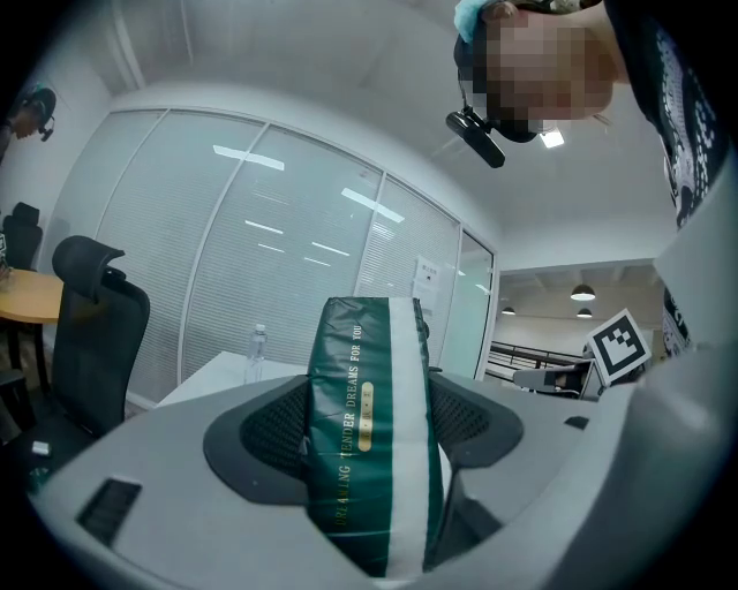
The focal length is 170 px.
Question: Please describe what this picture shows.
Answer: The picture shows a fisheye view of a green and white package held by a gripper in an office with glass partitions, while a person wearing head-mounted equipment leans in from the upper right.

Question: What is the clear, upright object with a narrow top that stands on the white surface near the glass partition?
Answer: A plastic bottle

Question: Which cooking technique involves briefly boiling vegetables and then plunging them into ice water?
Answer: Blanching

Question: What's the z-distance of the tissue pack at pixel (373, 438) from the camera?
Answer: 0.07 m.

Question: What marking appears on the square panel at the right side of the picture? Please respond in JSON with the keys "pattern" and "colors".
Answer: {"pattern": "blocky square fiducial marker", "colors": ["black", "white"]}

